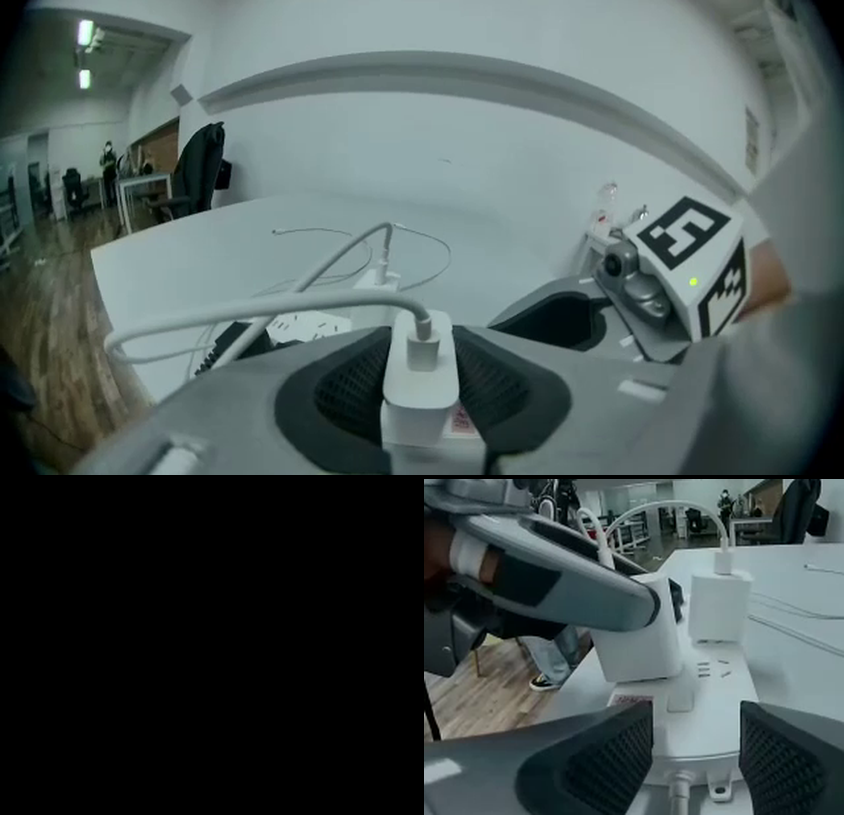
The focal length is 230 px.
the white power strip seen at (696, 701) distance from lens: 0.14 m
est. distance the spot at (710, 727) to the white power strip seen at (696, 701): 0.02 m
dist the spot at (803, 614) to the spot at (594, 552): 0.25 m
d(the spot at (619, 639), the spot at (750, 629)): 0.17 m
the spot at (619, 639) depth: 0.15 m
camera range to the spot at (710, 727): 0.12 m
